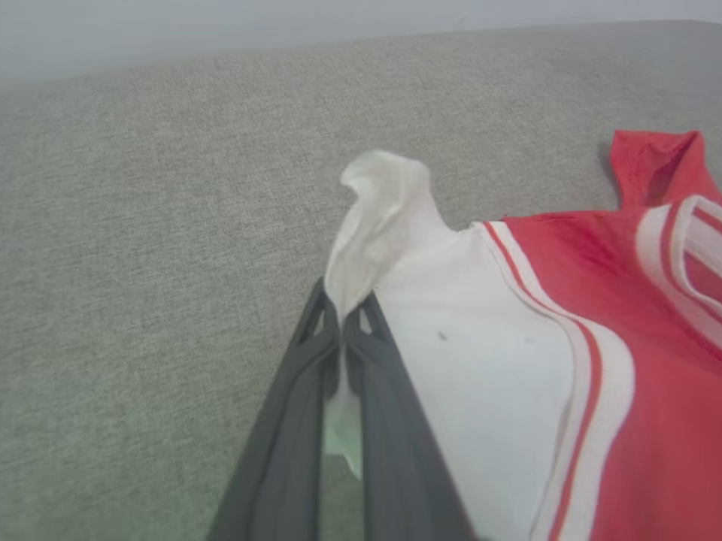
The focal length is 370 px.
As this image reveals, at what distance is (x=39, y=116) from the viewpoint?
199 mm

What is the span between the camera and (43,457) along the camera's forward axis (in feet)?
0.40

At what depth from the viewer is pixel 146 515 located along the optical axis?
12.0cm

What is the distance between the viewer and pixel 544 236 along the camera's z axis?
179 mm

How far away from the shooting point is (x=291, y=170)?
0.635 feet

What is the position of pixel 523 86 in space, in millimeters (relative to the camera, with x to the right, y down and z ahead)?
(116, -132, 258)

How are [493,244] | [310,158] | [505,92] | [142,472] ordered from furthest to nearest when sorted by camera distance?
1. [505,92]
2. [310,158]
3. [493,244]
4. [142,472]

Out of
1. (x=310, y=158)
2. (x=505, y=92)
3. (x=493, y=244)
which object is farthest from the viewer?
(x=505, y=92)

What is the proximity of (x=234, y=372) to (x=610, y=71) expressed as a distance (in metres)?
0.35

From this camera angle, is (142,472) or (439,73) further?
(439,73)

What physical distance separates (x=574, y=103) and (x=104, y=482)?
33.3 cm

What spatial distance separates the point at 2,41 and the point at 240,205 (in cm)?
34.9

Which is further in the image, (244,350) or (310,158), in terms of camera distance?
(310,158)

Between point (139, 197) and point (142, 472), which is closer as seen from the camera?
point (142, 472)

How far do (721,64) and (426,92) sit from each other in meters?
0.33

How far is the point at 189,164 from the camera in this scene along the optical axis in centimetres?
18.9

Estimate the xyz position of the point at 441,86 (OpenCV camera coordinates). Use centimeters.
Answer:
(5.5, -12.7, 24.8)

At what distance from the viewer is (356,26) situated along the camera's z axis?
41.3cm

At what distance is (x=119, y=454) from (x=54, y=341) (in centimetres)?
5.2

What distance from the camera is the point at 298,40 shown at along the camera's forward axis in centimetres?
40.4

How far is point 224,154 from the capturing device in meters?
0.20

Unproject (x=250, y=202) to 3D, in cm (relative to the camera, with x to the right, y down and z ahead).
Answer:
(-5.4, -3.4, 18.1)

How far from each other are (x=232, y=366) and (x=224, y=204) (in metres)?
0.08
